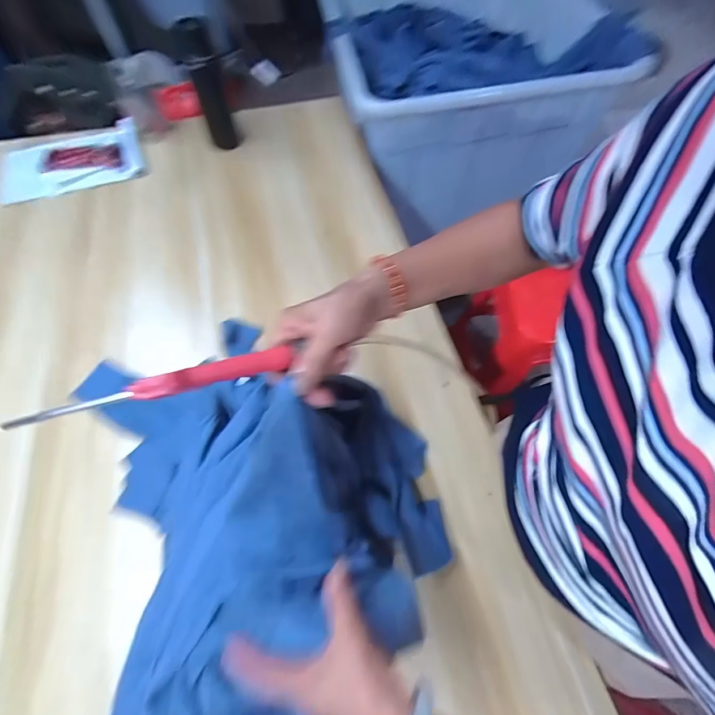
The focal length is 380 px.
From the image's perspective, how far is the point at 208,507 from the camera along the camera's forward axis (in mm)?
471

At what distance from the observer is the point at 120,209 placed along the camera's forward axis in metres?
0.775

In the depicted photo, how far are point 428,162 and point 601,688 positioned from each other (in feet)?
3.783

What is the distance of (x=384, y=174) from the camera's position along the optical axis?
3.702 feet

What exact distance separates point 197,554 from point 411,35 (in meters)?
1.525

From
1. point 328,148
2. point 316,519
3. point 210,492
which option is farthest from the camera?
point 328,148

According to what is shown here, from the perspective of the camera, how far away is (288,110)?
38.75 inches

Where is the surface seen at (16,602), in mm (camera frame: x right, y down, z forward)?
(-489, 350, 545)

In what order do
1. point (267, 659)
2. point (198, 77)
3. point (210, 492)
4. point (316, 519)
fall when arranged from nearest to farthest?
1. point (267, 659)
2. point (316, 519)
3. point (210, 492)
4. point (198, 77)

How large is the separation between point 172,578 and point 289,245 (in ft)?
3.175

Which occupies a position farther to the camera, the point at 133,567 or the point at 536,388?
the point at 133,567

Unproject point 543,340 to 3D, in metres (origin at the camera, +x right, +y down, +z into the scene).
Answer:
(0.471, -0.045, 0.972)

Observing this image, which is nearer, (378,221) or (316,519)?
(316,519)

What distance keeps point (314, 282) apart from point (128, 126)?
64.1 cm

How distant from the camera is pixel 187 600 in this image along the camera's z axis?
0.432 metres

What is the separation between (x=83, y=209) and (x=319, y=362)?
0.721m

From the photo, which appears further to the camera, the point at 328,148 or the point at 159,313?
the point at 328,148

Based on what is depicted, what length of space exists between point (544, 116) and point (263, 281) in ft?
2.969

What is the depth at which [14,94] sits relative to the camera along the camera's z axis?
3.215 ft

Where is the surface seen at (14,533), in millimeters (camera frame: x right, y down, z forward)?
(-523, 267, 578)

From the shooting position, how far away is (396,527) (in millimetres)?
508

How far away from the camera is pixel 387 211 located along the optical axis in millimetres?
1266

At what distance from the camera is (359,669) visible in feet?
1.027
